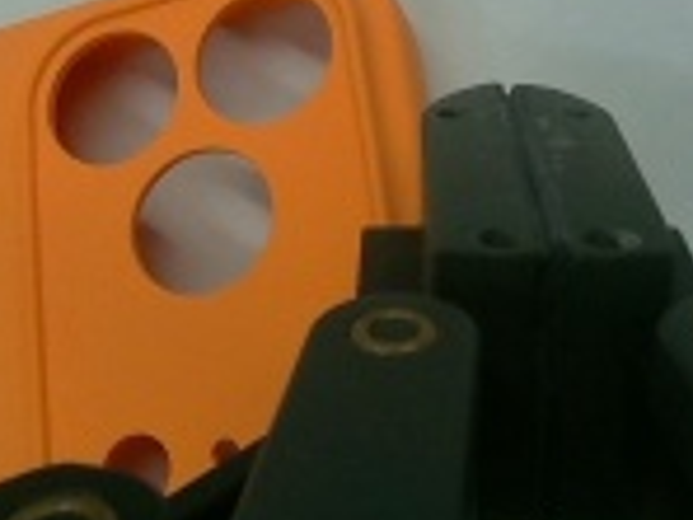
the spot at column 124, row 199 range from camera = 112 mm
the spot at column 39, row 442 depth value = 106 mm
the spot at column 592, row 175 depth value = 88 mm
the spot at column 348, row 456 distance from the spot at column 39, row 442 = 54 mm
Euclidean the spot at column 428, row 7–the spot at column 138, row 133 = 40 mm
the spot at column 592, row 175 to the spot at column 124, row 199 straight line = 51 mm
